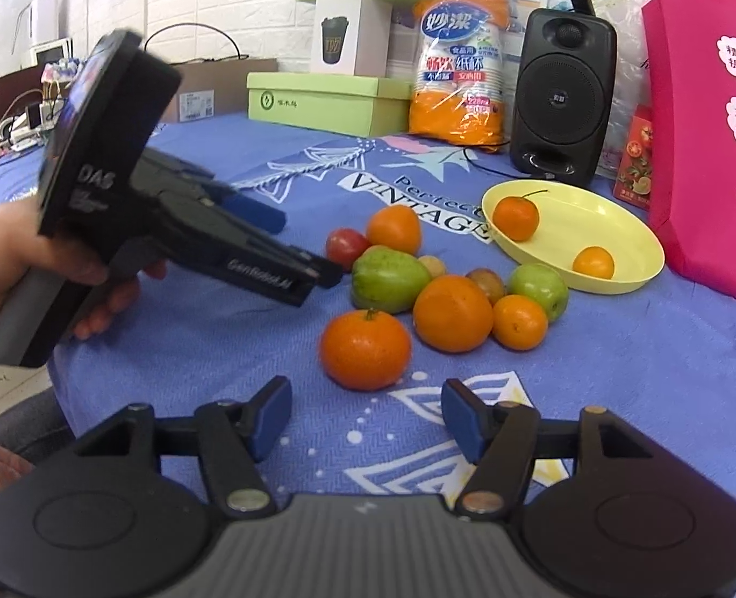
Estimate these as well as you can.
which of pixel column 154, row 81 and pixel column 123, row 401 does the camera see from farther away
pixel column 123, row 401

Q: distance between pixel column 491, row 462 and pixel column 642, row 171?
approx. 487 mm

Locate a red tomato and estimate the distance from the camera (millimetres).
column 345, row 246, 267 mm

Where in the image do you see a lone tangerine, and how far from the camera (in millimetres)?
column 365, row 348, 170 mm

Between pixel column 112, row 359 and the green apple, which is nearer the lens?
pixel column 112, row 359

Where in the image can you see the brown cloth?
not in this picture

